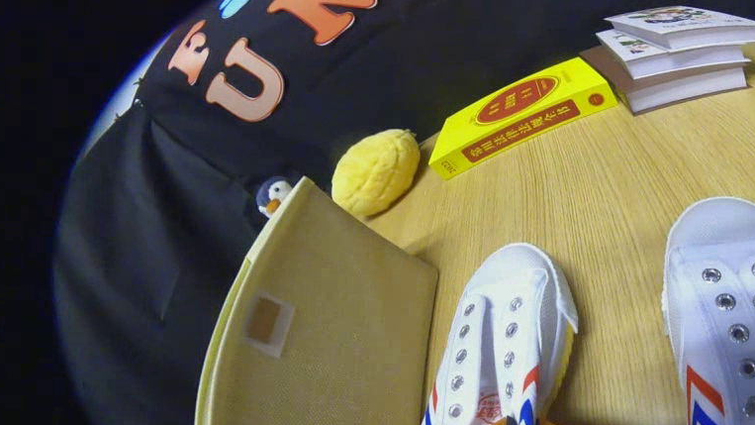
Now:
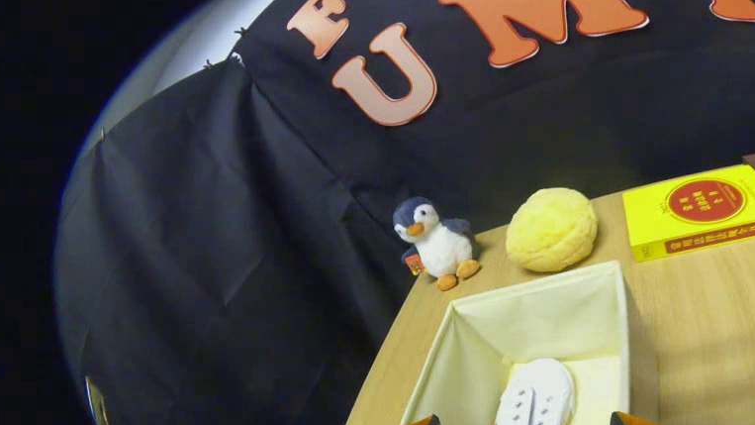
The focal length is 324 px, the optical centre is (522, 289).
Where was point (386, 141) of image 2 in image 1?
[262, 134]
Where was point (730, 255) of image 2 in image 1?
[538, 145]
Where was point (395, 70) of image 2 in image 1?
[248, 75]
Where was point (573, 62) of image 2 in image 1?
[388, 19]
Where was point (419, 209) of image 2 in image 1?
[272, 187]
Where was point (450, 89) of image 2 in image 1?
[293, 76]
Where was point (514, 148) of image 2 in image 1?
[359, 107]
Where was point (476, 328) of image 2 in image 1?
hidden
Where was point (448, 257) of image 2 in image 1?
hidden
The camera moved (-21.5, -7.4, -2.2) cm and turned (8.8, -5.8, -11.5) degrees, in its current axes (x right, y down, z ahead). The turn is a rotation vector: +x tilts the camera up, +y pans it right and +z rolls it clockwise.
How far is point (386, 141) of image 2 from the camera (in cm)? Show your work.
Match in image 1: (262, 134)
Lens distortion: too large to triangulate
Depth ≈ 80.5 cm
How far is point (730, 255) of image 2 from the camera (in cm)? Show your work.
Match in image 1: (538, 145)
Lens distortion: too large to triangulate
Depth ≈ 40.3 cm
